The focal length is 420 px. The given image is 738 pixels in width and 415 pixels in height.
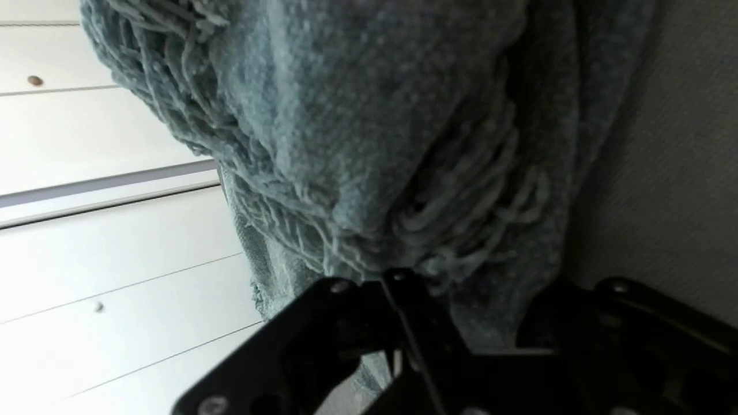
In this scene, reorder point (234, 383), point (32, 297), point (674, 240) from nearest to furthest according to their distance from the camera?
point (234, 383)
point (674, 240)
point (32, 297)

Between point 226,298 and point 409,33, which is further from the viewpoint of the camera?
point 226,298

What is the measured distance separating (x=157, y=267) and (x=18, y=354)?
0.619 metres

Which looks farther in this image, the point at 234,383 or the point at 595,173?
the point at 595,173

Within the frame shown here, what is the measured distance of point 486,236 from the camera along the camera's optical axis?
0.121m

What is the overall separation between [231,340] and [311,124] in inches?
90.93

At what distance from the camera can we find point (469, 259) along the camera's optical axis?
0.401 feet

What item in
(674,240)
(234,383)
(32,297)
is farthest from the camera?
(32,297)

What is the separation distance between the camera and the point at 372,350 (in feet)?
0.402

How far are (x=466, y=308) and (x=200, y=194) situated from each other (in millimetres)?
2344

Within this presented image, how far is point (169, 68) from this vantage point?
16.8cm

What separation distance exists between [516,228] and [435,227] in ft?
0.077

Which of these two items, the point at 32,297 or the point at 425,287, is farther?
the point at 32,297

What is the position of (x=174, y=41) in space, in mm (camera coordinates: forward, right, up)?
(161, -75, 64)

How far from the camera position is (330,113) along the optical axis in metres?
0.105

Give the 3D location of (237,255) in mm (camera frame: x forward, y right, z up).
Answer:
(2303, -726, -248)

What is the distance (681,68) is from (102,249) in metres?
2.337

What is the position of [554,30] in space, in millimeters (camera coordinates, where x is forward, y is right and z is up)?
(100, 43, 42)

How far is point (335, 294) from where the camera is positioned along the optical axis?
4.54 inches

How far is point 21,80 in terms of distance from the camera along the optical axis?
6.438ft

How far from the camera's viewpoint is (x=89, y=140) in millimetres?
2040

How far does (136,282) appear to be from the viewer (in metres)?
2.043
